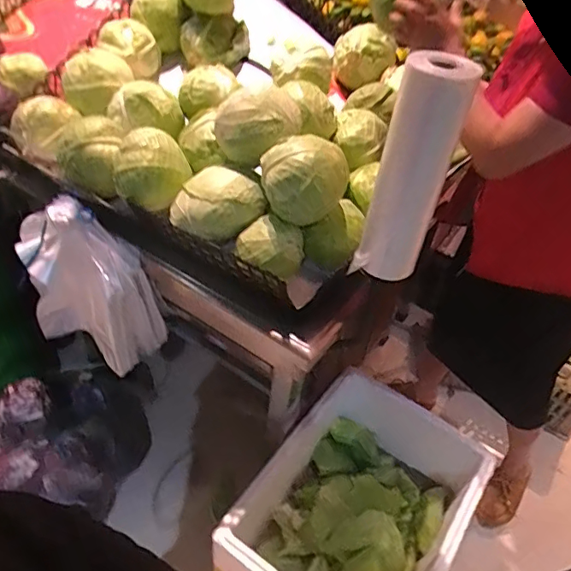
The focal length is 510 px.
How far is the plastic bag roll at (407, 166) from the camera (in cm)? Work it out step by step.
Endpoints: (448, 54), (371, 276)
True size ≈ 35.7 cm
Size in the image = sqrt((448 - 371)^2 + (276 - 54)^2) = 235 px
Distance from the camera = focal length * true size / size in the image = 510 * 35.7 / 235 = 77.5 cm
